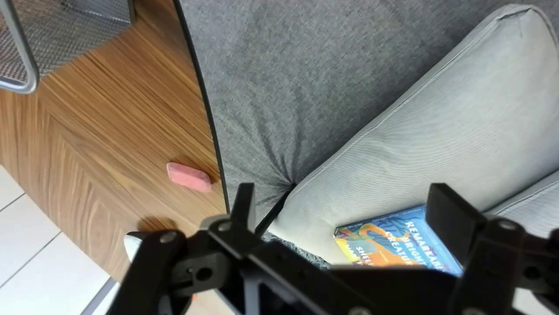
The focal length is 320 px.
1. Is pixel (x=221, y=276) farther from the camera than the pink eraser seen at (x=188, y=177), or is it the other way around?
The pink eraser seen at (x=188, y=177).
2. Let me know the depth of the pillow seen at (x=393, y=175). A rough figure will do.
0.63 m.
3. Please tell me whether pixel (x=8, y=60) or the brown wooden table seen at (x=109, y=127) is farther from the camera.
The brown wooden table seen at (x=109, y=127).
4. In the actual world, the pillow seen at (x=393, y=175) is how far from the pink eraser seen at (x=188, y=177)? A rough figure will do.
0.43 m.
